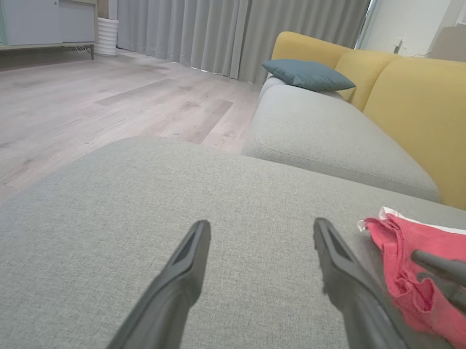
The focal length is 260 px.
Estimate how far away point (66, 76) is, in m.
1.857
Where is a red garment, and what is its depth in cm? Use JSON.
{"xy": [402, 236], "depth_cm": 25.5}
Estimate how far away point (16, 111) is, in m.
1.226
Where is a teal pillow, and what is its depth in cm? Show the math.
Location: (304, 74)
Endpoints: (263, 63), (355, 86)
Size in the image = sqrt((355 - 263)^2 + (86 - 63)^2) = 95 px
True size: about 64.3 cm
Depth = focal length * true size / size in the image = 260 * 64.3 / 95 = 176.0 cm
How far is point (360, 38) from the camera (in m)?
3.092
